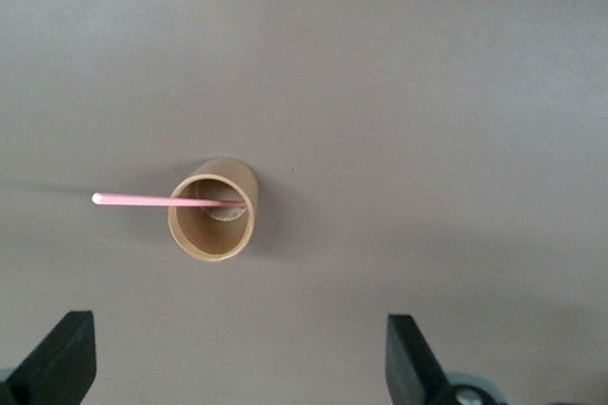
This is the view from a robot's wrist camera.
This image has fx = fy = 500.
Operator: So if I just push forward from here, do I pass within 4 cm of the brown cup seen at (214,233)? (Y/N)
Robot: N
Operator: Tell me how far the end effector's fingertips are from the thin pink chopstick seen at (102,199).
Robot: Looks like 24 cm.
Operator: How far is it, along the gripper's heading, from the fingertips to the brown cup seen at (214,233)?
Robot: Roughly 35 cm ahead of the tips.
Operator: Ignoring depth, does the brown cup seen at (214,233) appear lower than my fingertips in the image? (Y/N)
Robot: N.
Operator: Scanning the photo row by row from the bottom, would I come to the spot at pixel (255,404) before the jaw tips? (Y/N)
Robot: Y.
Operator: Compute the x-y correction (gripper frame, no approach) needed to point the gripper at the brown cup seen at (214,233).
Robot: The gripper should go 5 cm to the left and 7 cm down.
